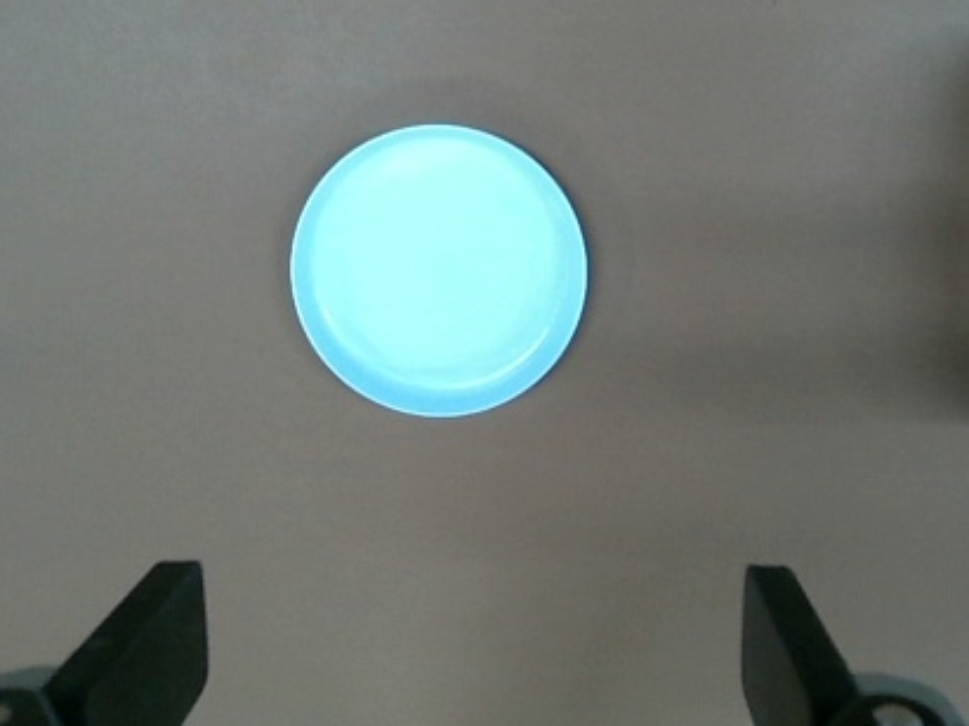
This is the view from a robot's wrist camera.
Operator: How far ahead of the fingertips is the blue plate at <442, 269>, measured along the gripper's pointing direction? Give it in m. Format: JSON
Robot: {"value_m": 0.430}
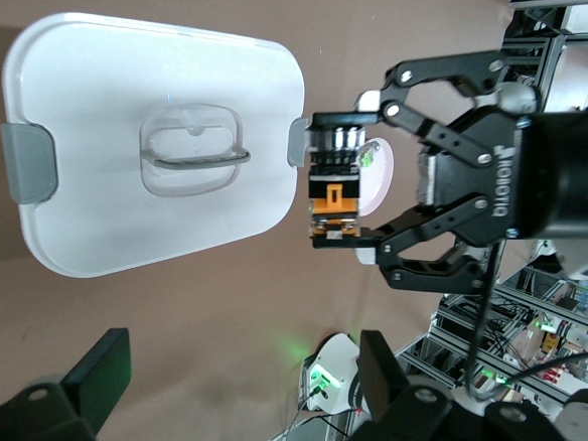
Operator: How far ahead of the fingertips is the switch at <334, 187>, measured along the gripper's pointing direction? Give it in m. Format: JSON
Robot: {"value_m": 0.080}
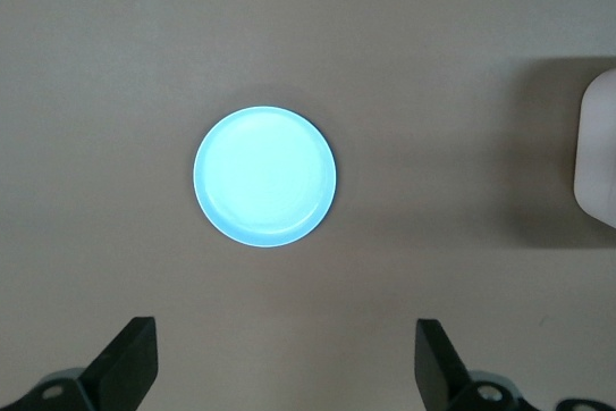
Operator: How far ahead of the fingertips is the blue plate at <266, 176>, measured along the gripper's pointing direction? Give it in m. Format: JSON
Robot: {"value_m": 0.430}
